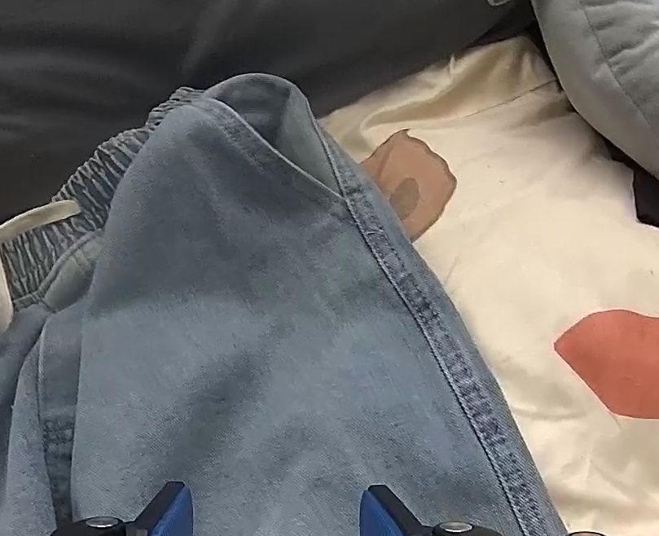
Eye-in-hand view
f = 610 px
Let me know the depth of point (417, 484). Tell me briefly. Along the camera's viewing axis, point (417, 484) is 10.1 in out.
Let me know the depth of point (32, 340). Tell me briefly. Along the camera's viewing axis, point (32, 340) is 11.4 in out.
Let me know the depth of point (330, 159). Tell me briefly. Along the camera's viewing axis, point (330, 159) is 13.4 in out.
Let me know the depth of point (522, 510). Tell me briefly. Along the camera's viewing axis, point (522, 510) is 9.8 in out.
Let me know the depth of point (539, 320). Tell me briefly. Along the camera's viewing axis, point (539, 320) is 11.6 in out.
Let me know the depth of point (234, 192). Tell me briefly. Along the camera's viewing axis, point (234, 192) is 12.1 in out.
